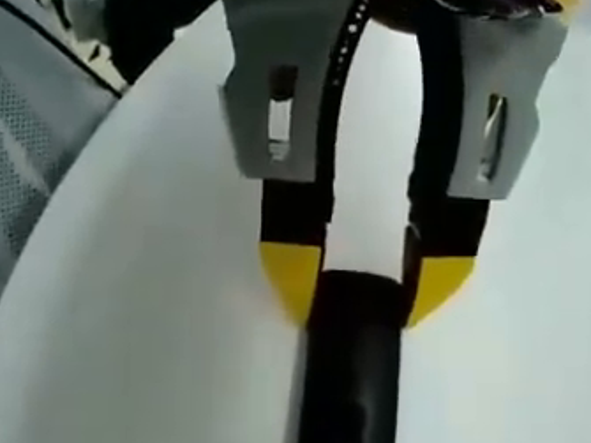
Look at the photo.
Query: Estimate depth: the spot at (473, 431).
A. 13.1 centimetres B. 6.6 centimetres
Result: A
Query: please estimate depth for the spot at (66, 295)
A. 9.2 centimetres B. 5.2 centimetres C. 16.1 centimetres D. 3.0 centimetres
Result: C
Query: How far is the spot at (579, 48) to the spot at (588, 309)?
A. 108.4 centimetres B. 46.3 centimetres C. 70.9 centimetres
Result: B
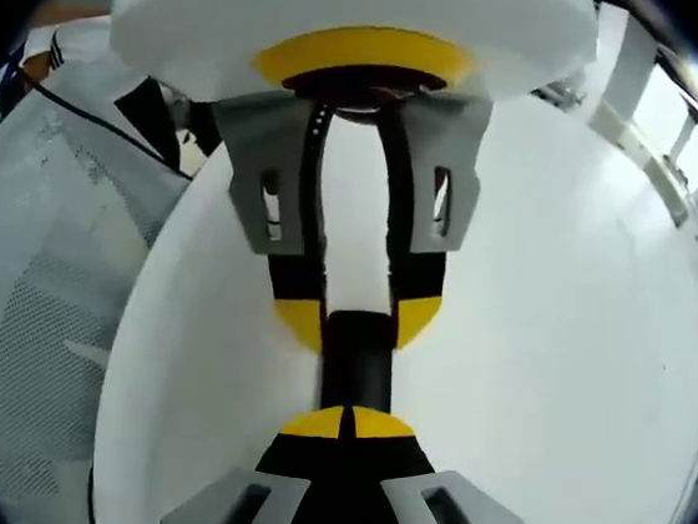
Query: Estimate depth: the spot at (401, 116).
A. 3.6 centimetres B. 5.1 centimetres C. 7.1 centimetres
Result: C
Query: please estimate depth for the spot at (549, 426)
A. 98.4 centimetres B. 48.7 centimetres C. 24.1 centimetres D. 11.9 centimetres
Result: D
Query: How far is the spot at (350, 230) to the spot at (305, 222)?
A. 10.3 centimetres B. 15.5 centimetres C. 35.3 centimetres D. 23.4 centimetres
Result: A
